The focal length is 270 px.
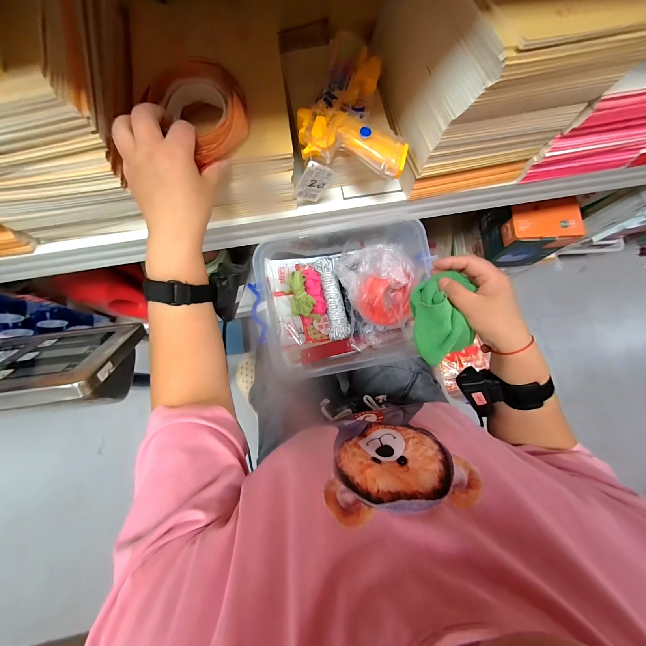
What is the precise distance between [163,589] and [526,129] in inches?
25.38

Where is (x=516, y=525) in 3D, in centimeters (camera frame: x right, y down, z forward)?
(13.6, 14.3, 19.1)

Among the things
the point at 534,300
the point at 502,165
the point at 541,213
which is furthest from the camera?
the point at 534,300

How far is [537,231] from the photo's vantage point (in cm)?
59.9

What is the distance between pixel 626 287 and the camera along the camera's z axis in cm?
108.3

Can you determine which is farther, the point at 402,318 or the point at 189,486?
the point at 402,318

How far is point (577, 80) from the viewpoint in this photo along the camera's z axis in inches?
13.13

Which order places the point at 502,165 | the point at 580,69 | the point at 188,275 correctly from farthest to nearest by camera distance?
the point at 502,165
the point at 580,69
the point at 188,275

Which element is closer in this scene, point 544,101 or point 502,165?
point 544,101

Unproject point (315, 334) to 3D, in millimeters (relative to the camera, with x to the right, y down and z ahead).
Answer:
(-15, 22, 530)

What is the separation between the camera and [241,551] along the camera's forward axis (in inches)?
7.11

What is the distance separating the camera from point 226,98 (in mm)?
303

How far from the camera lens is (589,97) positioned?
330 millimetres

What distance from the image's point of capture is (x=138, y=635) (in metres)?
0.15

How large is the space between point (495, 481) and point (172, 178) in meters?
0.40

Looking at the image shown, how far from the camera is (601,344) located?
1155 millimetres

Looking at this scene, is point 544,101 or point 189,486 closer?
point 189,486

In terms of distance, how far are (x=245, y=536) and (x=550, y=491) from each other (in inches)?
9.32

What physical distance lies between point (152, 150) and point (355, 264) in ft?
1.03

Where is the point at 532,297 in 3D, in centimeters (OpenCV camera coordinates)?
(99.8, -11.9, 129.1)

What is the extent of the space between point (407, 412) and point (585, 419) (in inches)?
55.59

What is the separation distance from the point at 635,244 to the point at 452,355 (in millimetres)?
915

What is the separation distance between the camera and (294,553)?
0.18 metres
